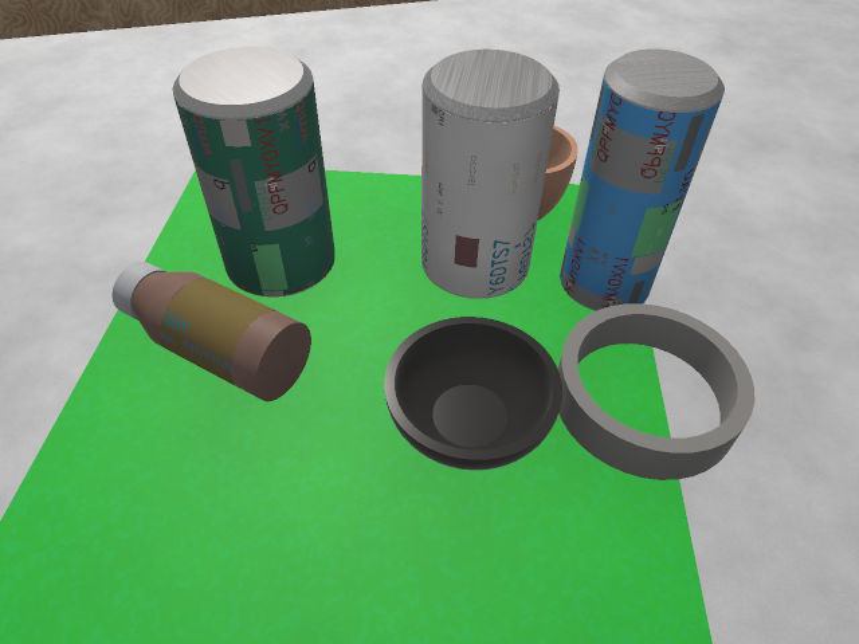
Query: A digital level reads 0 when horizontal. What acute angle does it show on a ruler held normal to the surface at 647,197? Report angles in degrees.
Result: 0
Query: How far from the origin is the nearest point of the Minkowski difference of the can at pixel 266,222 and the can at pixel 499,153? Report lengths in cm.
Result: 5.3
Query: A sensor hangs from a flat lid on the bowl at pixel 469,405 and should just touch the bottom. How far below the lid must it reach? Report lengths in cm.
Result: 2.7
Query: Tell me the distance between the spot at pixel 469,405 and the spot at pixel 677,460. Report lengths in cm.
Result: 9.9
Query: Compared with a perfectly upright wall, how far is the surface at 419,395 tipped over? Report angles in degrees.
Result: 52
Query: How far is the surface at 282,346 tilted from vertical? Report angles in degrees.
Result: 0
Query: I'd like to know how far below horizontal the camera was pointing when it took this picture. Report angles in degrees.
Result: 48
